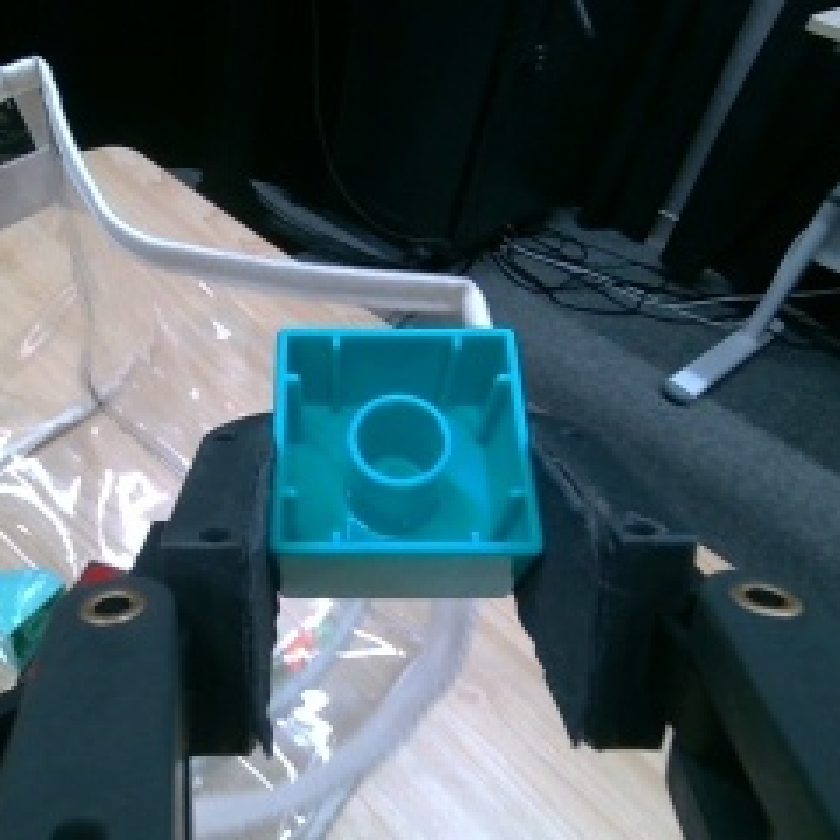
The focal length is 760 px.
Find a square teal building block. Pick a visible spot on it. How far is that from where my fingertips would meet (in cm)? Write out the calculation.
Where the fingertips would meet: at (391, 464), depth ≈ 11.2 cm
Square teal building block: at (411, 547), depth ≈ 8.8 cm
Forward = object depth - fingertip depth = 8.8 - 11.2 = -2.4 cm
Right of the fingertips ≈ 0.0 cm
Down from the fingertips ≈ 0.8 cm
Straight-line distance = sqrt(forward^2 + right^2 + down^2) = sqrt((-2.4)^2 + 0.0^2 + 0.8^2) = 2.5 cm
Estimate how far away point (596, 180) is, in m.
2.025
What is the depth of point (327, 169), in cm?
170.2
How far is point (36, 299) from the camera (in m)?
0.507
